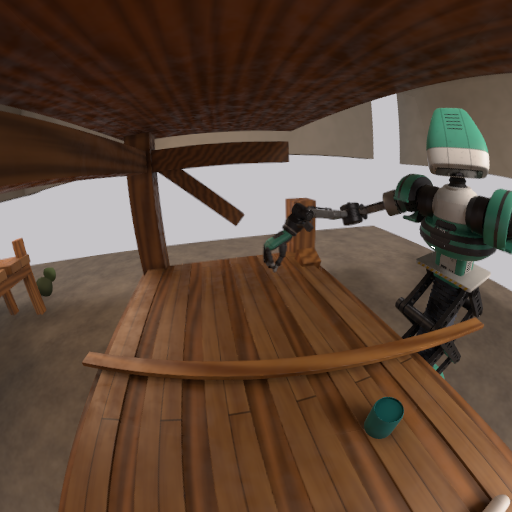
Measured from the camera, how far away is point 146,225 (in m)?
0.984

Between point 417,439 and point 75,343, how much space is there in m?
2.393

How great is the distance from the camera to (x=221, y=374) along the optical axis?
462 millimetres

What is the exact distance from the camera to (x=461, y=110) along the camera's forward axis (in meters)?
0.468

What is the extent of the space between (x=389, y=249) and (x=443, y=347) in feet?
10.642

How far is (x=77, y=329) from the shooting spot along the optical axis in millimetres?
1782

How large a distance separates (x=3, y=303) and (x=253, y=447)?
14.039ft

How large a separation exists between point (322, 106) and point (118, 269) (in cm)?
353.4

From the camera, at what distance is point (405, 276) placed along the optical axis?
2548 millimetres

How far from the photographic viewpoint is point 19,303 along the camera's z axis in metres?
2.108

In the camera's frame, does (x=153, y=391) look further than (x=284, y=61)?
Yes

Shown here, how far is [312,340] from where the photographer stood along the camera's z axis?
572 mm

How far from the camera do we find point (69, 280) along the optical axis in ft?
9.328

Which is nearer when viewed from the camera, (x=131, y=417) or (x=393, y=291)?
(x=131, y=417)

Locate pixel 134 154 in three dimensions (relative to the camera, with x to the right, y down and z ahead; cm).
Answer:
(-44.1, -36.9, 72.0)

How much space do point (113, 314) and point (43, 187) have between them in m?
2.219

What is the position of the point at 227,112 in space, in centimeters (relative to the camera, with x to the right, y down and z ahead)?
(-10.1, -50.7, 72.0)

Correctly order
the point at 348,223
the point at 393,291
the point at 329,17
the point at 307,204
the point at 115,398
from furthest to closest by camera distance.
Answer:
1. the point at 393,291
2. the point at 307,204
3. the point at 348,223
4. the point at 115,398
5. the point at 329,17

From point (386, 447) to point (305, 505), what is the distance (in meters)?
0.170

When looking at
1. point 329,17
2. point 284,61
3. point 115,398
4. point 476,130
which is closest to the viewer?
point 329,17

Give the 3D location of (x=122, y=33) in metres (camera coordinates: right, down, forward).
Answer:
(-0.177, -0.296, 0.174)

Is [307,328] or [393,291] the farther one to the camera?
[393,291]

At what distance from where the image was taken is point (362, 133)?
2980mm
